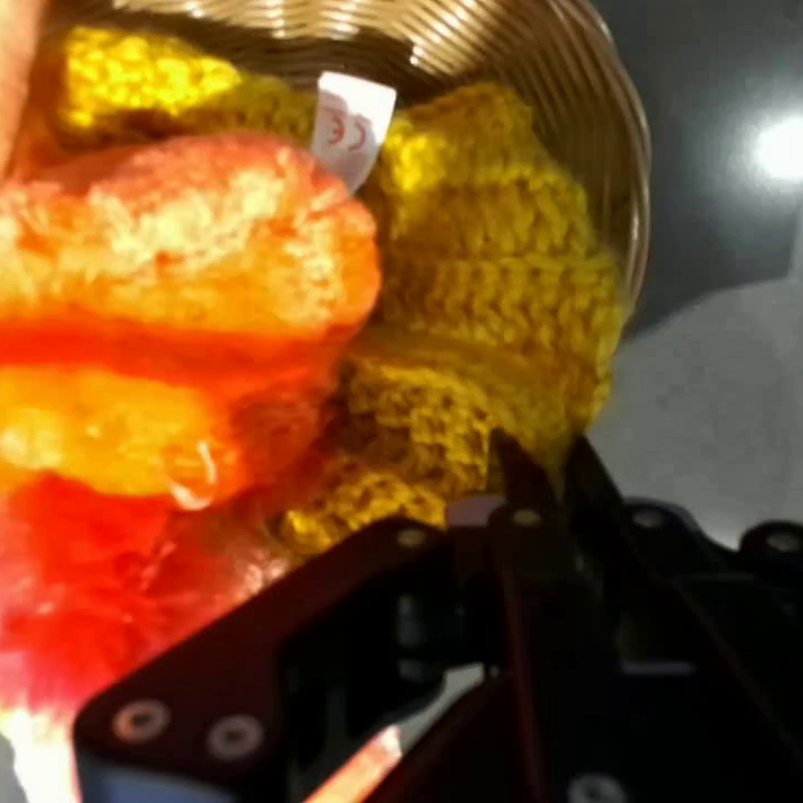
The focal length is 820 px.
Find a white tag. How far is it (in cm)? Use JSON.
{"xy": [351, 124], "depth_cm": 18.9}
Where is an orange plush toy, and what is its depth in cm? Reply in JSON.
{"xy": [141, 245], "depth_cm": 16.4}
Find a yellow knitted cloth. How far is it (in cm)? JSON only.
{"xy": [497, 258], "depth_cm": 17.9}
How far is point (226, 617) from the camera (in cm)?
10.2
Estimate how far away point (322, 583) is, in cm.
10.9
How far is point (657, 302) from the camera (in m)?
0.264
